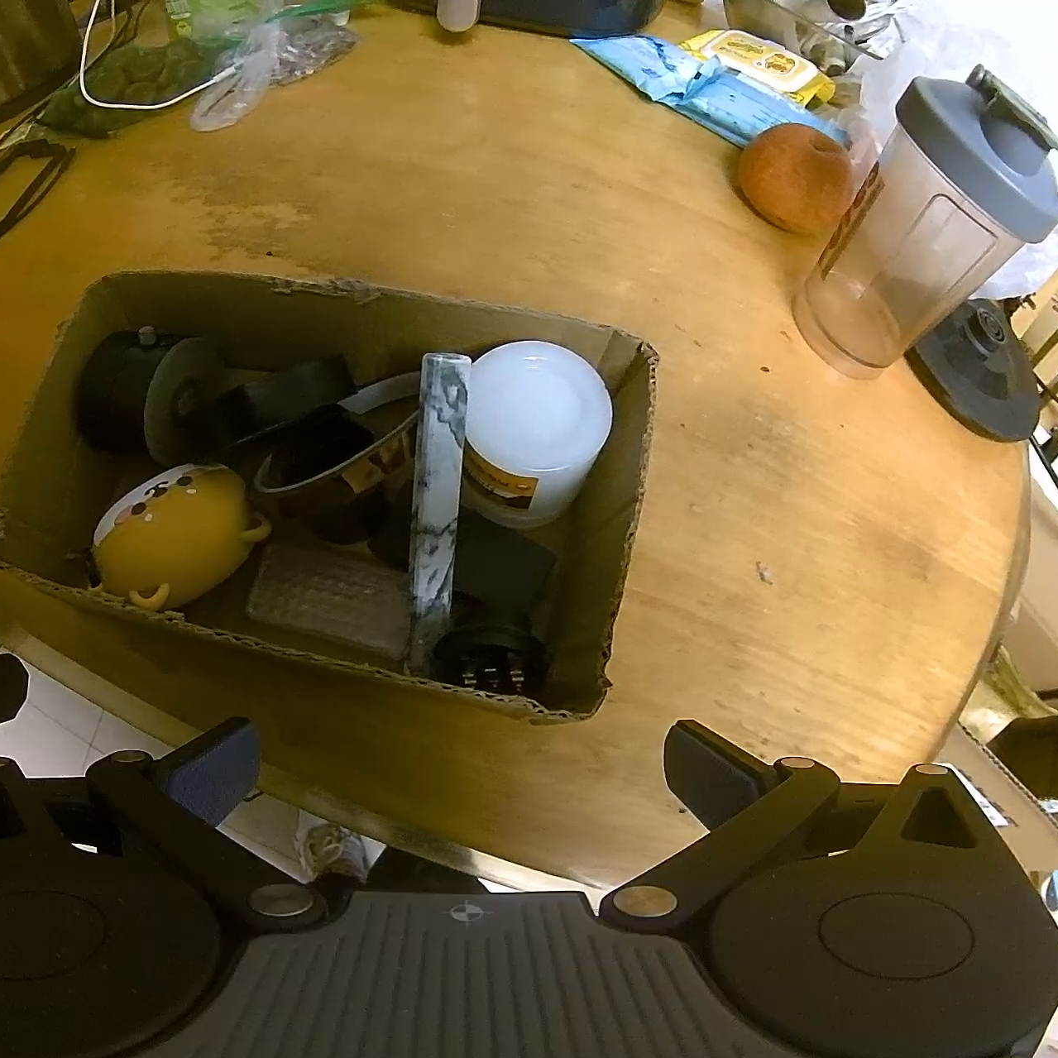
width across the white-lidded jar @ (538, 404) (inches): 1.9
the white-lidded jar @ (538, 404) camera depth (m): 0.210
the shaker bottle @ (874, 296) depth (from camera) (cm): 24.5
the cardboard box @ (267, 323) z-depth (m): 0.237
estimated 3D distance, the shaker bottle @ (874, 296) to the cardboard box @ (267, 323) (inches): 11.7
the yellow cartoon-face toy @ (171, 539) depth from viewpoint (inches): 8.1
